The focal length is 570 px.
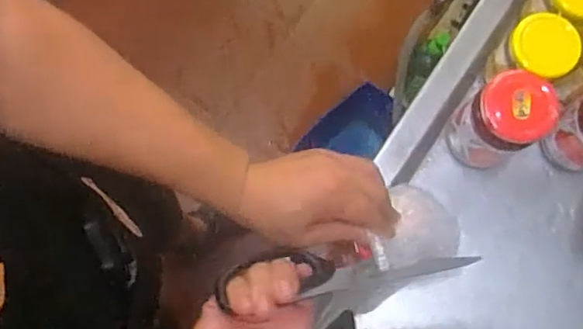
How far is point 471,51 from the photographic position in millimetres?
636

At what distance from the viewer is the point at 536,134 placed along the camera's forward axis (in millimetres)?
503

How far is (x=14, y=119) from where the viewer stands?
36.7cm

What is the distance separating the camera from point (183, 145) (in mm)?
428

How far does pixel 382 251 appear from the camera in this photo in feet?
1.545

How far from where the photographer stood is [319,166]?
0.463 metres

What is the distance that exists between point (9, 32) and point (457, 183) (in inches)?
17.86

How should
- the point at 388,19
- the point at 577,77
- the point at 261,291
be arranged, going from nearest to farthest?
the point at 261,291, the point at 577,77, the point at 388,19

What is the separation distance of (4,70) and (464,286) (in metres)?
0.473

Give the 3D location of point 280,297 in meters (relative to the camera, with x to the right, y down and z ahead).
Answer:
(-0.008, 0.097, 0.418)

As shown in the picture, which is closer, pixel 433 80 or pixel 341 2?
pixel 433 80

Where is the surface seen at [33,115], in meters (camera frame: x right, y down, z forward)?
(-0.167, -0.032, 0.371)

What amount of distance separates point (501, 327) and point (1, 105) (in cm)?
50.1

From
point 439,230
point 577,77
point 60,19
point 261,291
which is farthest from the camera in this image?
point 577,77

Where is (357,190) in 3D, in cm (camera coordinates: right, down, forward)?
(5.2, 2.1, 45.7)

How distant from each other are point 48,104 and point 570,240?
52.0 cm

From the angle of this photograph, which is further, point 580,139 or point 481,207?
point 481,207

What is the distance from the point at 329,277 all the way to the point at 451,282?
0.199 meters

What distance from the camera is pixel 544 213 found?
1.959 feet

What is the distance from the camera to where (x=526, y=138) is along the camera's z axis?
0.507 m

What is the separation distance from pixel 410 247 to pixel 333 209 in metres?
0.093

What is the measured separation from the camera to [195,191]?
44.1 centimetres
